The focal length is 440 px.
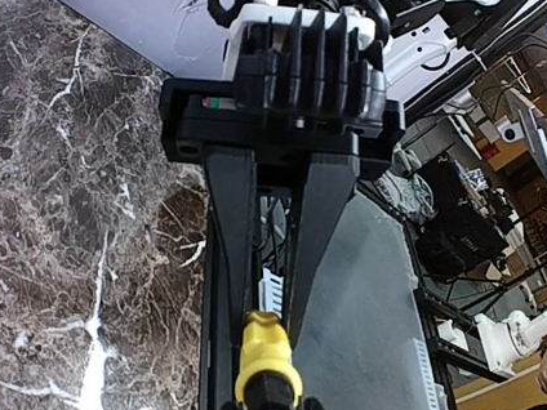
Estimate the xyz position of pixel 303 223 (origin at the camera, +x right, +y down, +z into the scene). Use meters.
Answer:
(0.011, 0.007, 0.167)

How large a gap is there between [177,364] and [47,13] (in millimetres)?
462

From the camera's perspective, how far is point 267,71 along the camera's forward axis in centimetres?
9.3

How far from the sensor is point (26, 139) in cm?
38.1

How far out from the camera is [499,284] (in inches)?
151.63

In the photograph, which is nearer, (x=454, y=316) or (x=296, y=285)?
(x=296, y=285)

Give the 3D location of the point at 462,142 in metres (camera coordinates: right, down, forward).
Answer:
(1.887, -0.606, 4.116)

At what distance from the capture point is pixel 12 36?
0.427 m

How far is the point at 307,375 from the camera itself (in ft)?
1.634

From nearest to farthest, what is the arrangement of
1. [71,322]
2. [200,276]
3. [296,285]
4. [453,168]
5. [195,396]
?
[296,285]
[71,322]
[195,396]
[200,276]
[453,168]

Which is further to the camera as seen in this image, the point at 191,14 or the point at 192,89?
the point at 191,14

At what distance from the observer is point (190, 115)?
0.545 ft

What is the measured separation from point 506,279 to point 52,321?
4509mm

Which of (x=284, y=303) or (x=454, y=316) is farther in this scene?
(x=454, y=316)

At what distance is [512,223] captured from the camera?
3919mm

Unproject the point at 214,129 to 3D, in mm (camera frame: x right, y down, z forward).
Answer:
(-22, -29, 166)

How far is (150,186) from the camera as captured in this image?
0.480 meters

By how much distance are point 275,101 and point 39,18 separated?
1.740 ft

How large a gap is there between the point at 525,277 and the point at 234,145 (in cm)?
449.8

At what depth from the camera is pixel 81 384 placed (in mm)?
304

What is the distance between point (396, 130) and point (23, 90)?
0.399 metres

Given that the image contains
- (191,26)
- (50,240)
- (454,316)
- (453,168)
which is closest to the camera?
(50,240)

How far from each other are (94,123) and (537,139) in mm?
711
